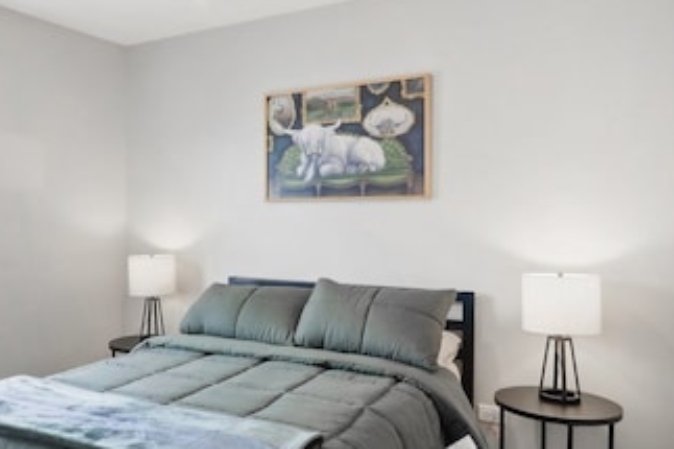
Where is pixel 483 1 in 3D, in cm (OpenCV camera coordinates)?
(71, -114, 348)

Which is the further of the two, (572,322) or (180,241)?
(180,241)

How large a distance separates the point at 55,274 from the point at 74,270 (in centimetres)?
16

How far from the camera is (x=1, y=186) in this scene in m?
3.43

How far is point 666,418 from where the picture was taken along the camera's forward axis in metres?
3.15

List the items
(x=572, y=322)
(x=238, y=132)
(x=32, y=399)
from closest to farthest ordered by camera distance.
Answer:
(x=32, y=399), (x=572, y=322), (x=238, y=132)

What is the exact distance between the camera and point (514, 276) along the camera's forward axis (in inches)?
135

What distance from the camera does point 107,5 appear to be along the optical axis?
3.55 metres

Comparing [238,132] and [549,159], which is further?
[238,132]

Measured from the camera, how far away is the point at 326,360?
2.98 metres

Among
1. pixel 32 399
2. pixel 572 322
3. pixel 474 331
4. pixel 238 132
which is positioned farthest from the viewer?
pixel 238 132

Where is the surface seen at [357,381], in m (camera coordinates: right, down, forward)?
(0.07, 0.66, 2.77)

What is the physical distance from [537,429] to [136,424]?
214 cm

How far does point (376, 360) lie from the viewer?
301 cm

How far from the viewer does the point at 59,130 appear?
12.6ft

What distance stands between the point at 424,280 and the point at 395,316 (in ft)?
1.58

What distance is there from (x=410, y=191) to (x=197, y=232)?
56.9 inches

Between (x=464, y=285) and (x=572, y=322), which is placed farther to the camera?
(x=464, y=285)

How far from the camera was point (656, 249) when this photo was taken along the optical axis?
317 cm

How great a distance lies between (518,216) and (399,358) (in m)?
0.97

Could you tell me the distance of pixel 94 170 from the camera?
4.14m

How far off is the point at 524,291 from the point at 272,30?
214 cm

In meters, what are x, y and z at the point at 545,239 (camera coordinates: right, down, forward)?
(0.98, 0.07, 3.37)
